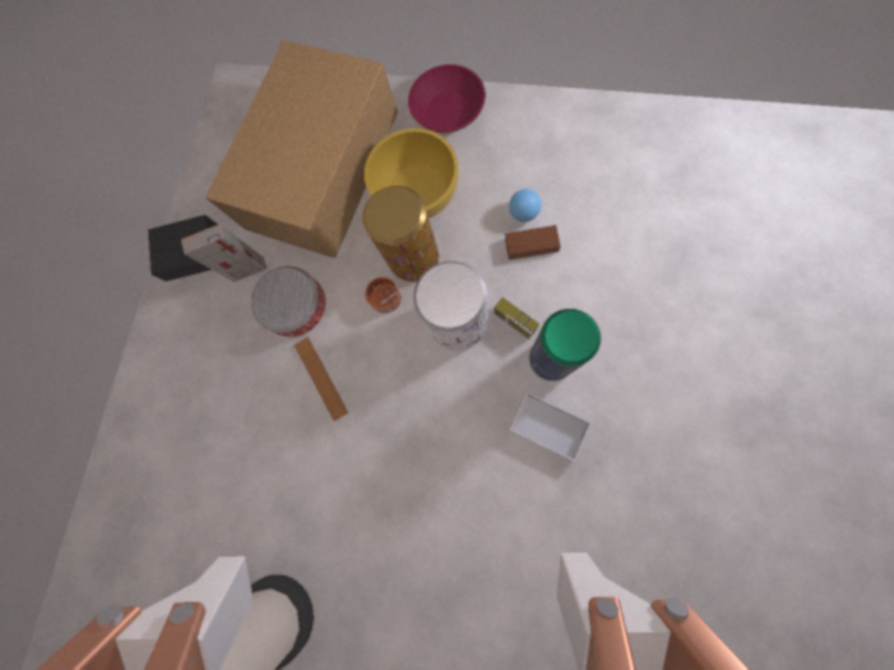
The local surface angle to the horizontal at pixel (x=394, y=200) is 0°.
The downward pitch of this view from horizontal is 77°.
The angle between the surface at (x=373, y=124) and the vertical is 0°.
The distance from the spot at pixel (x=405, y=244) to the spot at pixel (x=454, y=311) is 8.7 centimeters.
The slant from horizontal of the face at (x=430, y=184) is 0°.
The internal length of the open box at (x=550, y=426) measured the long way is 7.3 centimeters.
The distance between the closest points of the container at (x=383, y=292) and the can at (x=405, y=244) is 1.0 centimeters.
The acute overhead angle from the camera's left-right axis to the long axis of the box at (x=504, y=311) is 39°.
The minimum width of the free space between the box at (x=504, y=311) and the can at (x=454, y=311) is 0.8 centimeters.
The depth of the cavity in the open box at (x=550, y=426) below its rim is 1.6 centimeters.
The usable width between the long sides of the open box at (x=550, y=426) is 4.3 centimeters.
